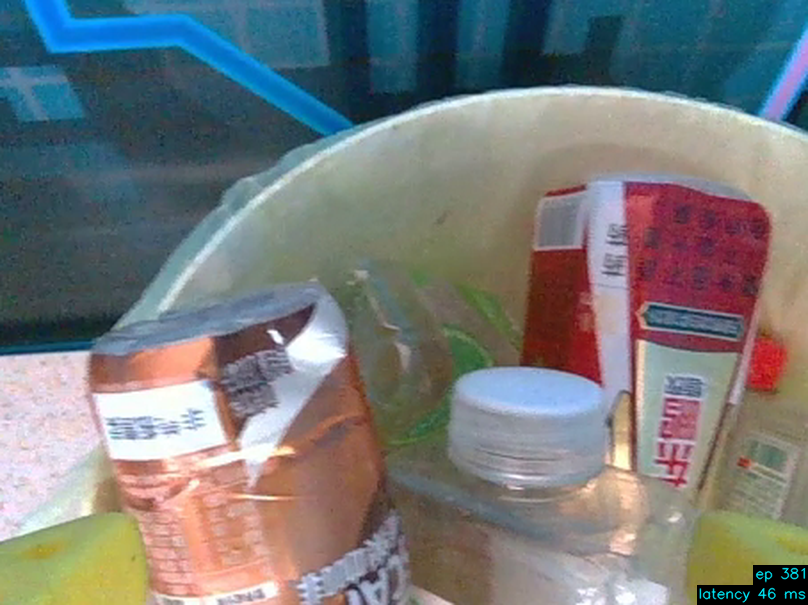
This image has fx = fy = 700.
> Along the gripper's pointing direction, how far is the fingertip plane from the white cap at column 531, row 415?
2.6 inches.
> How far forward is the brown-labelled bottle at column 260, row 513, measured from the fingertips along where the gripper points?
Approximately 1.5 inches.
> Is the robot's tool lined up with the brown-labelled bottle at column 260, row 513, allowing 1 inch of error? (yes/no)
no
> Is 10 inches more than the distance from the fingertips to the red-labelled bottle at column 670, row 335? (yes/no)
yes
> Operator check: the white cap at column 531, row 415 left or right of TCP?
Right for the white cap at column 531, row 415.
